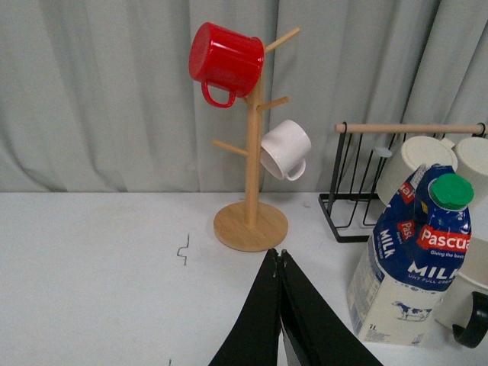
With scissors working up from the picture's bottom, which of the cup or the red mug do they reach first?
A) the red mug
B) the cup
B
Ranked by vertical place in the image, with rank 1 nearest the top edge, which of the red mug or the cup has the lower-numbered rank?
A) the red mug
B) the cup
A
